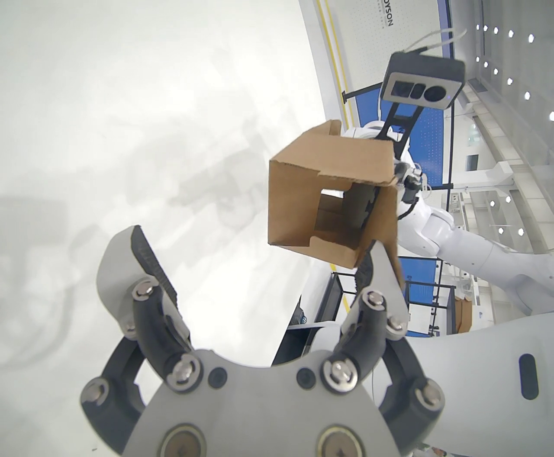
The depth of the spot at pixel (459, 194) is 450.4 cm.
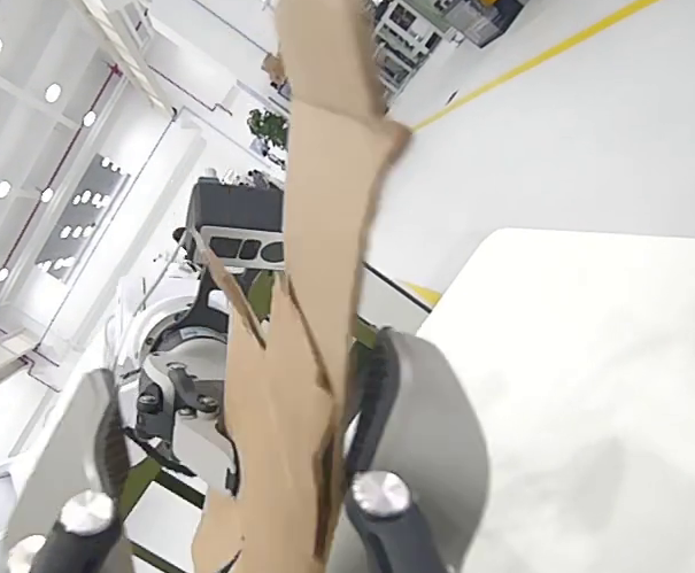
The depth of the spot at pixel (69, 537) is 7.0 cm.
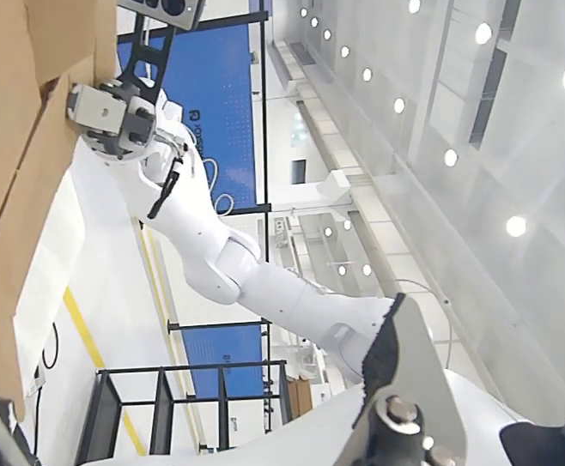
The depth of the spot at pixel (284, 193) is 638.3 cm.
